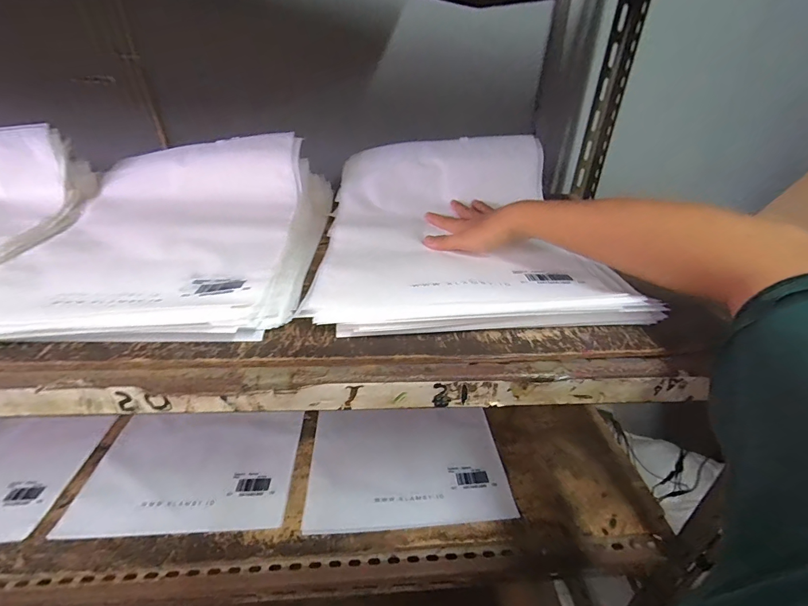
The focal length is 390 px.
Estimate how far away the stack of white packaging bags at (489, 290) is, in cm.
48.6
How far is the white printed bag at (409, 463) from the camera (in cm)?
61.3
